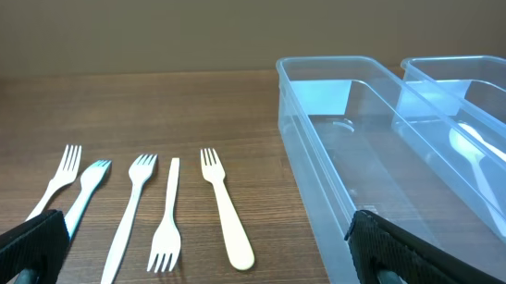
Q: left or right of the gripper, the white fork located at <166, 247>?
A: left
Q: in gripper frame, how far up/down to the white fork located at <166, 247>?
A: Down by 15.6 cm
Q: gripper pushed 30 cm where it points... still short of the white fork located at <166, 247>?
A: No
